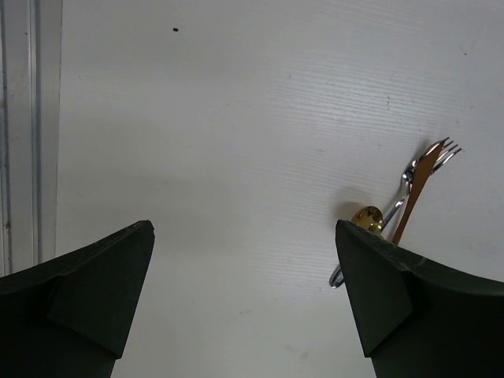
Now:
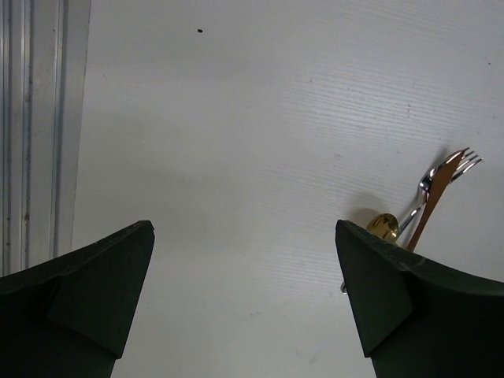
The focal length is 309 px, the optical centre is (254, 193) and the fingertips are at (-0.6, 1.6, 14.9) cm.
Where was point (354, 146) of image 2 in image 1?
[336, 140]
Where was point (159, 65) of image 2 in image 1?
[139, 66]
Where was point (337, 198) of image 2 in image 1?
[321, 192]
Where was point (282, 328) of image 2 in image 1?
[273, 325]
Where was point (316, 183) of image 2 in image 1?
[300, 179]
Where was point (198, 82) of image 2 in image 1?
[179, 82]
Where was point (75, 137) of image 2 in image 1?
[54, 141]
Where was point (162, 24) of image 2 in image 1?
[141, 25]
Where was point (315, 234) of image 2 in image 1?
[301, 229]
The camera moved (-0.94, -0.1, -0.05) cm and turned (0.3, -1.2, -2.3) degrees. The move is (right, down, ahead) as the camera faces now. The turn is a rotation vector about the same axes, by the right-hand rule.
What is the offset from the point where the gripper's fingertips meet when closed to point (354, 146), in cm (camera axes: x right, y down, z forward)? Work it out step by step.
In image 1: (336, 140)
Lens distortion: small
Without the rotation = (336, 140) rotated by (-0.3, 1.2, 2.3) degrees = (345, 145)
Parallax in x = 345 - 354 = -9 px, too small to triangulate
Depth ≈ 30.3 cm
Right of the camera = (x - centre x) * depth / focal length = (354 - 254) * 30.3 / 309 = 9.8 cm
Down from the camera = (y - centre y) * depth / focal length = (146 - 193) * 30.3 / 309 = -4.6 cm
Offset = (right, down, depth) - fingertips = (9.8, -4.6, 30.3) - (-0.6, 1.6, 14.9) = (10.4, -6.2, 15.4) cm
Between the fingers? no
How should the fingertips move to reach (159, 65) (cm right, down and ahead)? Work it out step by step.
In image 1: (139, 66)
Lens distortion: small
Without the rotation = (139, 66) rotated by (-0.3, 1.2, 2.3) degrees = (152, 64)
Parallax in x = 152 - 159 = -7 px, too small to triangulate
Depth ≈ 27.8 cm
Right of the camera = (x - centre x) * depth / focal length = (159 - 254) * 27.8 / 309 = -8.5 cm
Down from the camera = (y - centre y) * depth / focal length = (65 - 193) * 27.8 / 309 = -11.5 cm
Offset = (right, down, depth) - fingertips = (-8.5, -11.5, 27.8) - (-0.6, 1.6, 14.9) = (-7.9, -13.1, 12.9) cm
Between the fingers? no
